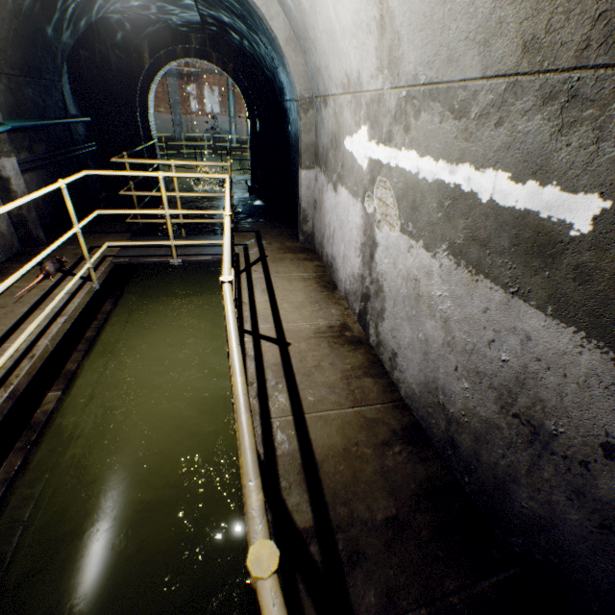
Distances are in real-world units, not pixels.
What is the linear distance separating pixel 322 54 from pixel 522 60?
2.97m

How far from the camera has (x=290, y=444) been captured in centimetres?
224

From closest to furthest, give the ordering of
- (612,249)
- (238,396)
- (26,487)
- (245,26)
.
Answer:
(238,396)
(612,249)
(26,487)
(245,26)

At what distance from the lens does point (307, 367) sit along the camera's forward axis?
2.93 m

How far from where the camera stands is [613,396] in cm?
119

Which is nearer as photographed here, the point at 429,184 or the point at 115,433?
the point at 429,184

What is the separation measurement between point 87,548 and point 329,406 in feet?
7.28

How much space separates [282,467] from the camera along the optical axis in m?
2.09

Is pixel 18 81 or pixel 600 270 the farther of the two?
pixel 18 81

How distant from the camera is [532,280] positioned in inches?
56.6

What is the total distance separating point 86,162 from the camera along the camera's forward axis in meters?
6.79

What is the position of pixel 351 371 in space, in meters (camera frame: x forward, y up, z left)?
(2.93, -0.61, -0.42)

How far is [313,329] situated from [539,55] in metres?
2.70

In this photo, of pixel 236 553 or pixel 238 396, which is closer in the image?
pixel 238 396

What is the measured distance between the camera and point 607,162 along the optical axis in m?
1.09

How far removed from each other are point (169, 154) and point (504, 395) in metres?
23.4

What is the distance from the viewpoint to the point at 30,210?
15.3 ft

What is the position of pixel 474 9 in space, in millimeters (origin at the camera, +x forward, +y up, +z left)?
(1409, 1367, -764)

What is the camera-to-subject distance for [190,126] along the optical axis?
2241cm

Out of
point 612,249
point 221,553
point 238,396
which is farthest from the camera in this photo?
point 221,553

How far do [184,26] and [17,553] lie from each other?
10.8m

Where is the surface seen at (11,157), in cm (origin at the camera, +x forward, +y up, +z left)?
(428, 209, 413)

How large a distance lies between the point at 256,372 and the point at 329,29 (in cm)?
340
